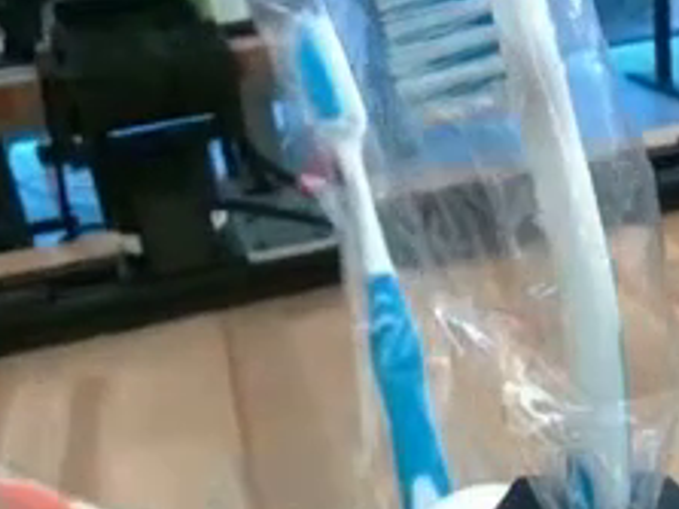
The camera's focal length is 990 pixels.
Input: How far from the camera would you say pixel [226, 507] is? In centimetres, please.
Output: The depth is 35.5 cm.
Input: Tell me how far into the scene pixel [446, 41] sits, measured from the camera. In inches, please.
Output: I'd say 4.2 in.
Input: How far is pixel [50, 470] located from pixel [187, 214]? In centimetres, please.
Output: Somewhere around 17.0 cm.
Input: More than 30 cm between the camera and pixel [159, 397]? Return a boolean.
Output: True
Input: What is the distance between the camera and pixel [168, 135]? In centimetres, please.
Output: 51.8 cm or so.
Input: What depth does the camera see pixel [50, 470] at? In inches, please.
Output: It's about 15.9 in away.
